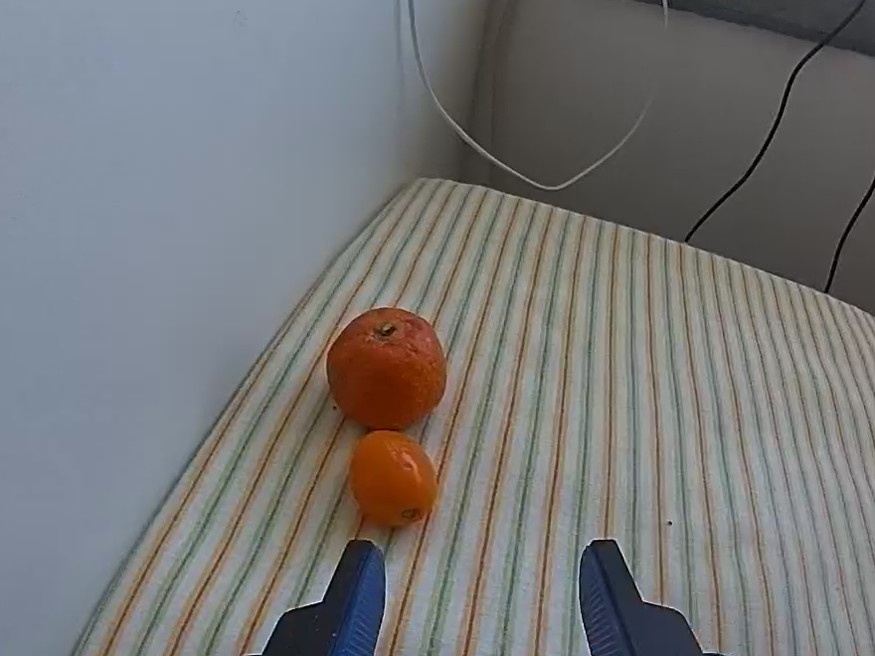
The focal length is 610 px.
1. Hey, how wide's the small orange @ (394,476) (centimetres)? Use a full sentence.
The span of the small orange @ (394,476) from edge to edge is 2.4 centimeters.
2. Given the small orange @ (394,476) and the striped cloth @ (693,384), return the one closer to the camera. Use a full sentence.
Of the small orange @ (394,476) and the striped cloth @ (693,384), the shallower in depth is the small orange.
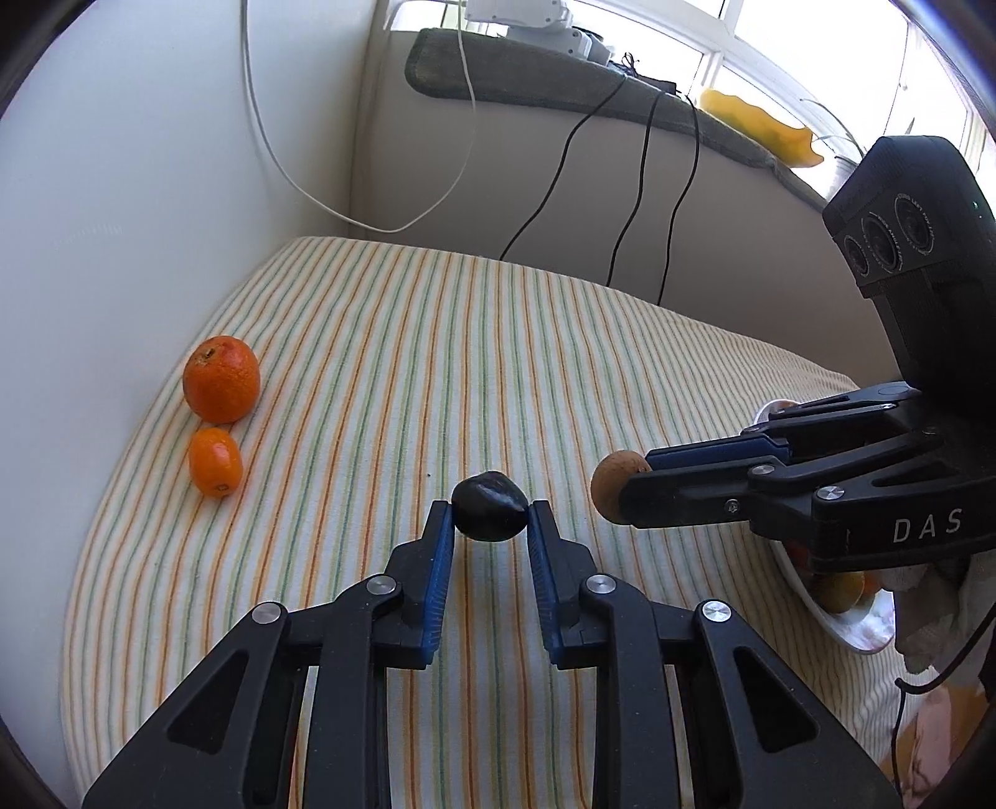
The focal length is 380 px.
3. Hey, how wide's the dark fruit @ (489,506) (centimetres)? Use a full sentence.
The span of the dark fruit @ (489,506) from edge to edge is 2.5 centimeters.
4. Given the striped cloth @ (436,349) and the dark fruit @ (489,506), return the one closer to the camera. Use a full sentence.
Of the striped cloth @ (436,349) and the dark fruit @ (489,506), the shallower in depth is the dark fruit.
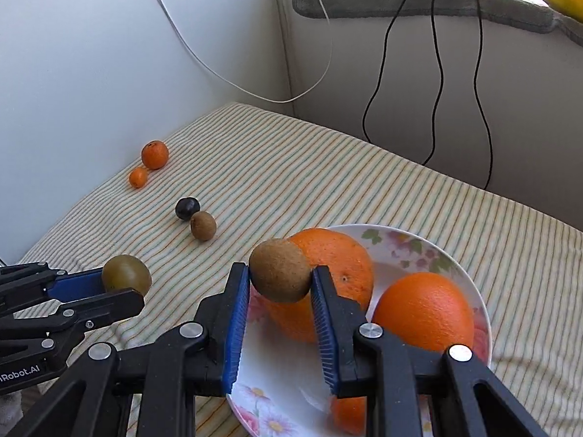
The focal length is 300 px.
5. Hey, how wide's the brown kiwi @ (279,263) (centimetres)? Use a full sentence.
The span of the brown kiwi @ (279,263) from edge to edge is 2.5 centimeters.
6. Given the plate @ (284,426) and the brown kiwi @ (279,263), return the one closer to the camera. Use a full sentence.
Of the plate @ (284,426) and the brown kiwi @ (279,263), the shallower in depth is the brown kiwi.
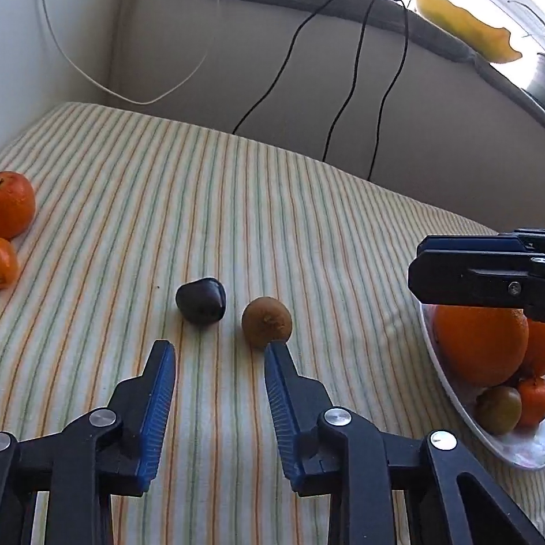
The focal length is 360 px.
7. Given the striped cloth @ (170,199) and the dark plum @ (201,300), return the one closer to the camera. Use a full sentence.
Of the striped cloth @ (170,199) and the dark plum @ (201,300), the shallower in depth is the dark plum.
